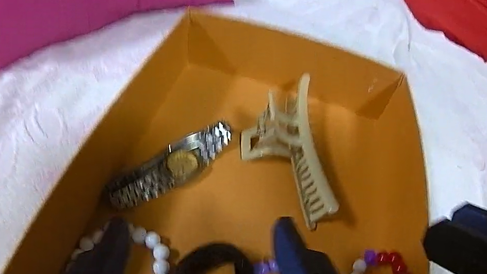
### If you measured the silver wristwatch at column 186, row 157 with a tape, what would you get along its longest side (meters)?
0.100

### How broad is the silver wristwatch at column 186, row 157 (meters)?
0.027

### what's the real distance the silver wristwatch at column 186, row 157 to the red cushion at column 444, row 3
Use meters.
0.832

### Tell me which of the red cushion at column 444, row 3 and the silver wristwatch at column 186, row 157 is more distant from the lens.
red cushion

